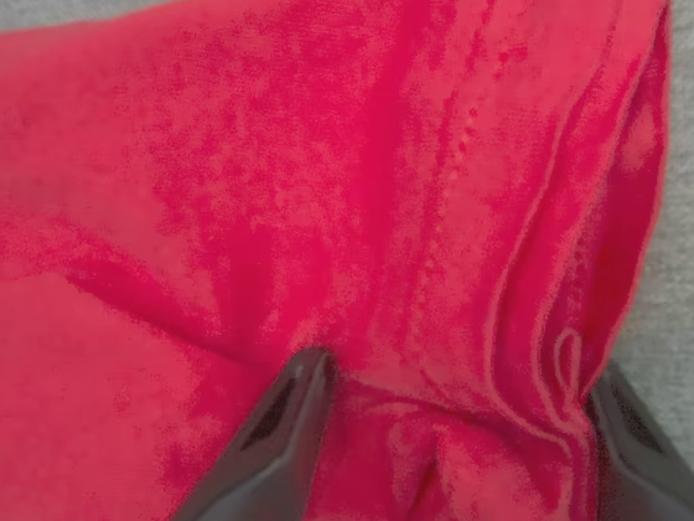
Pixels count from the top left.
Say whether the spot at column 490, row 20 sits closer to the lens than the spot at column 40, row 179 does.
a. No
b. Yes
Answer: b
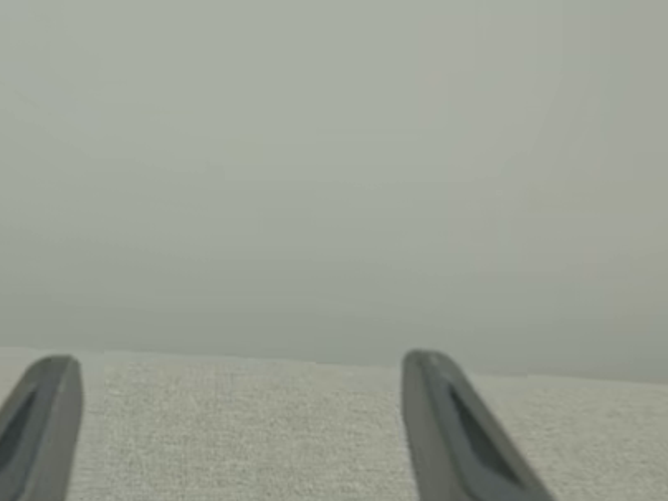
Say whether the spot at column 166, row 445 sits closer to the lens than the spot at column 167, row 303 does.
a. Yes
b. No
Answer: a
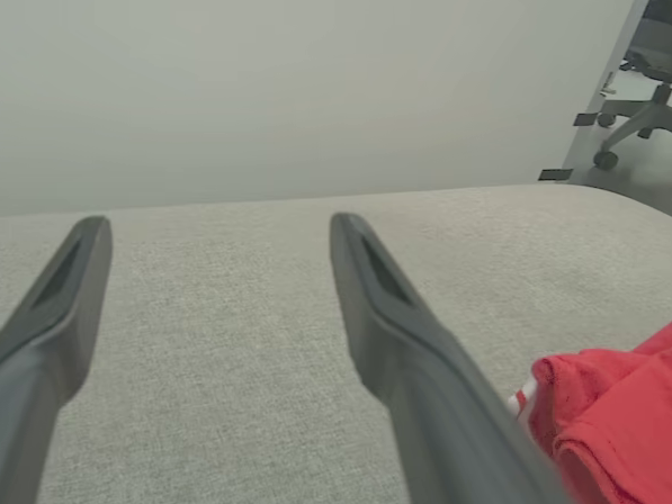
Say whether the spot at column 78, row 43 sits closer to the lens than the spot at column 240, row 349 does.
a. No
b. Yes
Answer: a
